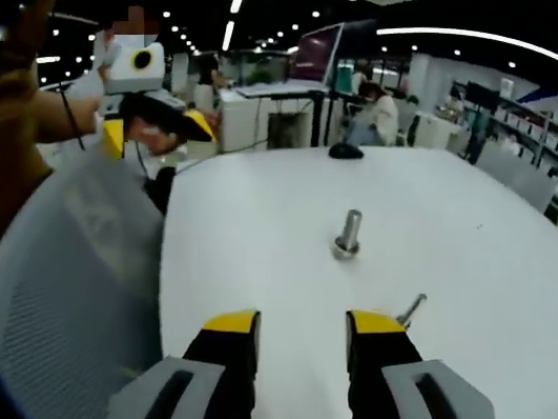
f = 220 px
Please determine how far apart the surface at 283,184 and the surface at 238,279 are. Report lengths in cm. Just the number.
24.4
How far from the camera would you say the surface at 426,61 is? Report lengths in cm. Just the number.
295.0
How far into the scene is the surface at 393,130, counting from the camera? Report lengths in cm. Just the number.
177.4
